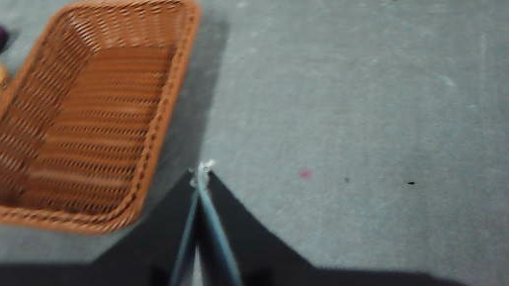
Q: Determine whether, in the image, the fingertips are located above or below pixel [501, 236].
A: above
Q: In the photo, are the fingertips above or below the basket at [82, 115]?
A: below
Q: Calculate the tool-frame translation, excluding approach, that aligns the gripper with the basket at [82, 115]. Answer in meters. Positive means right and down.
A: (-0.137, 0.133)
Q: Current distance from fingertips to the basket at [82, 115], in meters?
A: 0.395
